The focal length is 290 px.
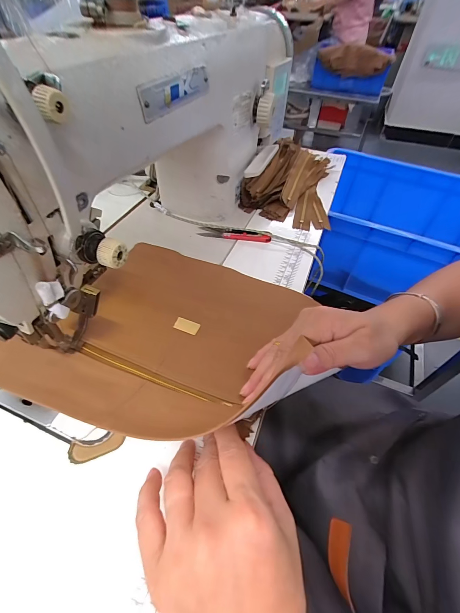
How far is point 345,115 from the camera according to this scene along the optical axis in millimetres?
2212

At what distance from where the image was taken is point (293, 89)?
6.494 feet

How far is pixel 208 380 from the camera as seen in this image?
26.9cm

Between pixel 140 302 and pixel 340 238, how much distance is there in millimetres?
464

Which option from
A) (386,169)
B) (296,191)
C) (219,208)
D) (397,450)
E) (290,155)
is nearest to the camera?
(397,450)

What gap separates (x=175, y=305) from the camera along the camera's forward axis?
32.8 cm

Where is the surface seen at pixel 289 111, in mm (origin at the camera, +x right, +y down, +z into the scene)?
(488, -1602, 2355)

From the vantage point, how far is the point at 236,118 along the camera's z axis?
35.7cm

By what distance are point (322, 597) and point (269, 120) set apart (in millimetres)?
543

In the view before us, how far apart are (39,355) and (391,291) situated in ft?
2.146

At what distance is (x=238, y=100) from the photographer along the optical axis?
1.125 ft

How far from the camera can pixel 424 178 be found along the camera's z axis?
73.1 centimetres

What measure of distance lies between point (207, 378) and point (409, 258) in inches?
20.15

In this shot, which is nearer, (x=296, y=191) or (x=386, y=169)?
(x=296, y=191)

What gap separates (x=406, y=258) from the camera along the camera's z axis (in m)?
0.574

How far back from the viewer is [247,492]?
0.162 m

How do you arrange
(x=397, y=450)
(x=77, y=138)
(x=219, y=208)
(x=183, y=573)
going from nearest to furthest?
1. (x=183, y=573)
2. (x=77, y=138)
3. (x=397, y=450)
4. (x=219, y=208)

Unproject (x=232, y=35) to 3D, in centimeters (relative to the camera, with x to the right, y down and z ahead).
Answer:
(0.2, -30.1, 31.7)

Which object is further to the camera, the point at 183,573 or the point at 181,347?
the point at 181,347

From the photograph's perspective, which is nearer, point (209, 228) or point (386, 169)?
point (209, 228)

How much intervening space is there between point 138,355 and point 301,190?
1.289 feet

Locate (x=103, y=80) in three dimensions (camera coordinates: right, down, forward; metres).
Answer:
(-0.082, -0.146, 0.185)

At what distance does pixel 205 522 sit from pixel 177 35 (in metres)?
0.355
